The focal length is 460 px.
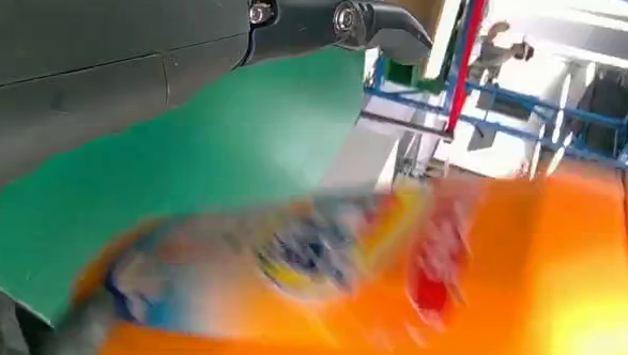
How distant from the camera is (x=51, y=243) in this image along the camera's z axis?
1.212 feet

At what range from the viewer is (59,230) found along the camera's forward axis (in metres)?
0.371

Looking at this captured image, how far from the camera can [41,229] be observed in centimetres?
35.4

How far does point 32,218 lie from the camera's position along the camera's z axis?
343 mm

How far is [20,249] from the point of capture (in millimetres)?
344

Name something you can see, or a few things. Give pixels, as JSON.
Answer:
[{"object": "orange bottle", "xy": [444, 301]}]

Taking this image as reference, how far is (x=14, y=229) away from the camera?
332 mm
